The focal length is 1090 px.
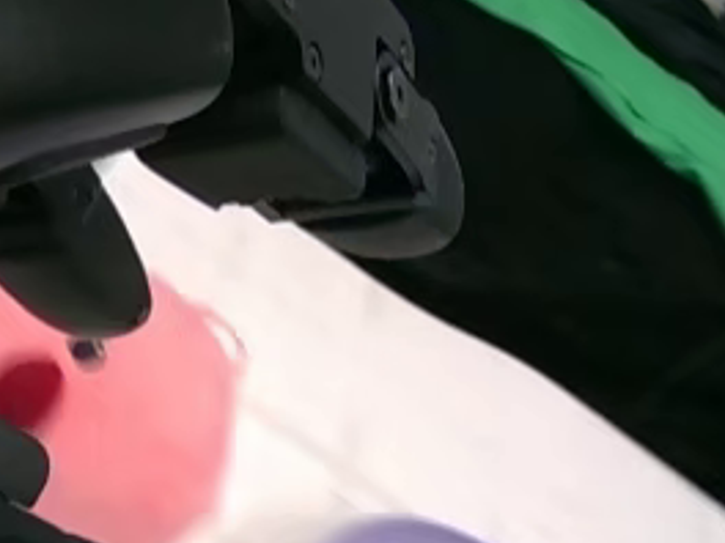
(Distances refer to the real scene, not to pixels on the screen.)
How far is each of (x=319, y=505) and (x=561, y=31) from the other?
561mm

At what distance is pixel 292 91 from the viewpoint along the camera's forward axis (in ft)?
0.401

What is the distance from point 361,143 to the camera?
0.134 meters

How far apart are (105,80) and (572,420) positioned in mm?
634

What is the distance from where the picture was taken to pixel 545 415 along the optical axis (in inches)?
26.26

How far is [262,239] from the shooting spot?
0.585 metres

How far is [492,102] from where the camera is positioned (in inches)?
34.86

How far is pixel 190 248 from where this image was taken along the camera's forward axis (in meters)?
0.534

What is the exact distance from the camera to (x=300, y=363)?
0.528 metres

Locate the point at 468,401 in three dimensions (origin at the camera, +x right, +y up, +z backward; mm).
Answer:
(58, -73, -614)

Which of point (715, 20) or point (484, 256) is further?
point (715, 20)

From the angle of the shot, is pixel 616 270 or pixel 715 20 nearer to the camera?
pixel 616 270

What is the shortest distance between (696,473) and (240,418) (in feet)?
2.101

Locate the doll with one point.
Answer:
(113, 412)

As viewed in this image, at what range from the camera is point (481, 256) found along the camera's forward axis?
2.947 ft

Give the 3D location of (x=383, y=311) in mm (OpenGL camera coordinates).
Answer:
(11, -23, -620)

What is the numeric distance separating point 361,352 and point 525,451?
0.119 meters

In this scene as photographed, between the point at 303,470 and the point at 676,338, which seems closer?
the point at 303,470
